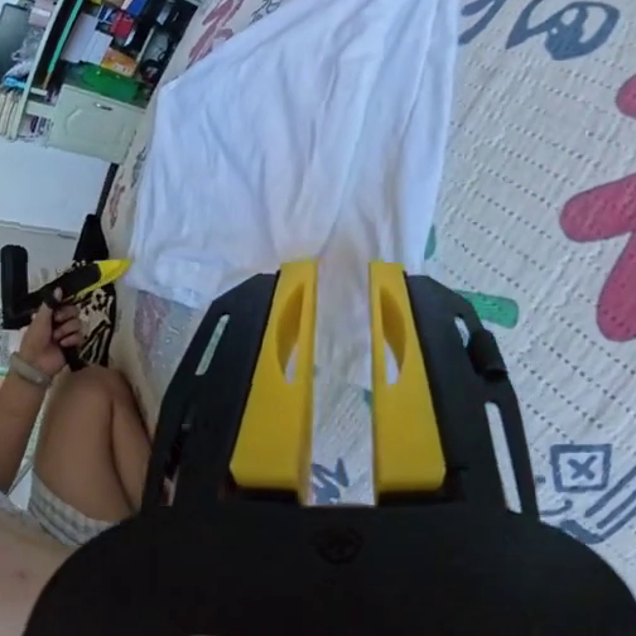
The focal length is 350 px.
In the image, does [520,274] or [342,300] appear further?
[342,300]

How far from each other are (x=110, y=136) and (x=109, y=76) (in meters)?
0.40

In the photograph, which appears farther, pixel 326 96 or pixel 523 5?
pixel 326 96

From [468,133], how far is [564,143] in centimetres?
5.2

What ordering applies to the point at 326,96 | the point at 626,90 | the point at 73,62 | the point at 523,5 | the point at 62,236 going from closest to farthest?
the point at 626,90, the point at 523,5, the point at 326,96, the point at 73,62, the point at 62,236

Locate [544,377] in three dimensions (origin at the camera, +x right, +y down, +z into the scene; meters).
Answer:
(0.100, 0.029, 0.138)

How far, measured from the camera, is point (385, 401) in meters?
0.07

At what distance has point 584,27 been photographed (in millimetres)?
107

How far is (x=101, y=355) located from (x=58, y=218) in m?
2.68

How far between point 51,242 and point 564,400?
129.84 inches

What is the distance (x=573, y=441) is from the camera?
0.417 ft

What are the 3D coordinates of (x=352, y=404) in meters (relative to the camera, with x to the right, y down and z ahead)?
(0.021, 0.054, 0.217)

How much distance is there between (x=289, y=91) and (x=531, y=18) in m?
0.20

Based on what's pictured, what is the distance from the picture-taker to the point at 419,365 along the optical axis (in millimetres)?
80

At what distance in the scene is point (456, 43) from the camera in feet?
0.53

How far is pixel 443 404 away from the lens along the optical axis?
7.2 cm

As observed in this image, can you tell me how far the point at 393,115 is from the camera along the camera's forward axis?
0.19 m

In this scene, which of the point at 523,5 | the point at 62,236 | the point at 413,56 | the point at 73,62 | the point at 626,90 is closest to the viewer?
the point at 626,90

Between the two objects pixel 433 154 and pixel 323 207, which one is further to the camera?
pixel 323 207

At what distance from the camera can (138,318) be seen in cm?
49.8

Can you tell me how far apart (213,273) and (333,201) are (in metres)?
0.15

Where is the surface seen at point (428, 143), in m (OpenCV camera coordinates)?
(0.061, -0.097, 0.176)

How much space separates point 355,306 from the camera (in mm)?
213
